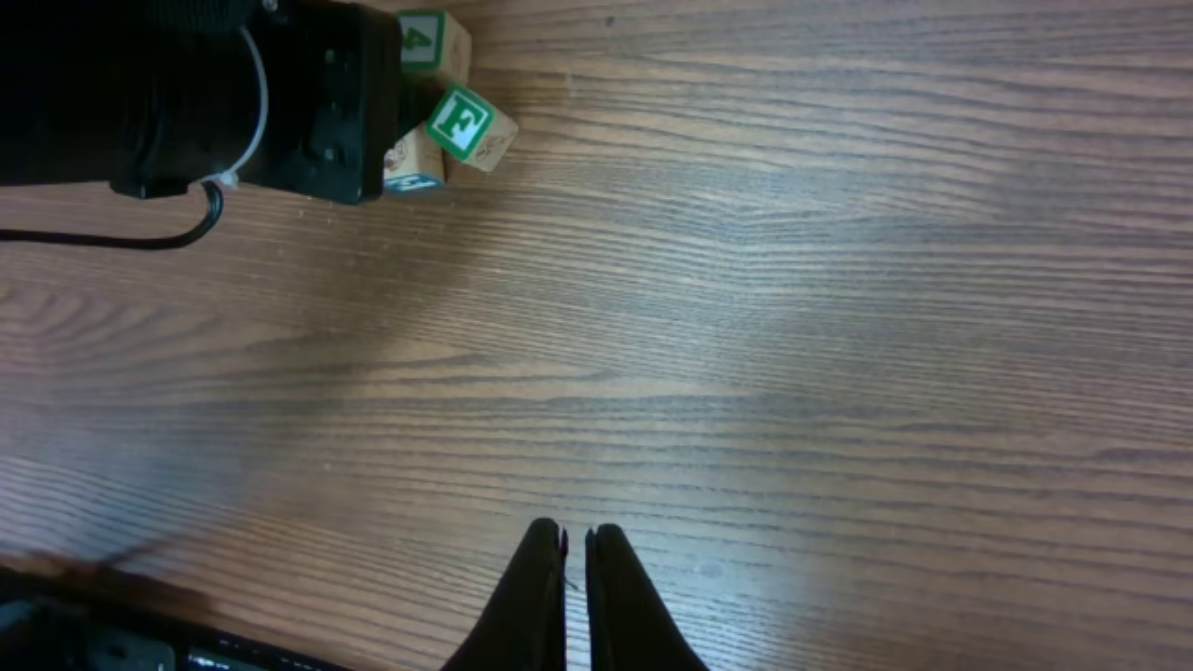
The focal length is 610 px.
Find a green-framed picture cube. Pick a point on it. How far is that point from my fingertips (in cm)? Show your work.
Where the fingertips would meet: pixel (589, 554), depth ≈ 9.5 cm
Green-framed picture cube: pixel (470, 127), depth ≈ 29.8 cm
Ahead = object depth - fingertip depth = 29.8 - 9.5 = 20.3 cm
Right of the fingertips ≈ -5.9 cm
Down from the fingertips ≈ -13.6 cm
Straight-line distance = √(ahead² + right² + down²) = √(20.3² + (-5.9)² + (-13.6)²) = 25.1 cm
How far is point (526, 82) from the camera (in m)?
0.32
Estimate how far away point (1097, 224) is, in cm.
25.8
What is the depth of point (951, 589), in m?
0.28
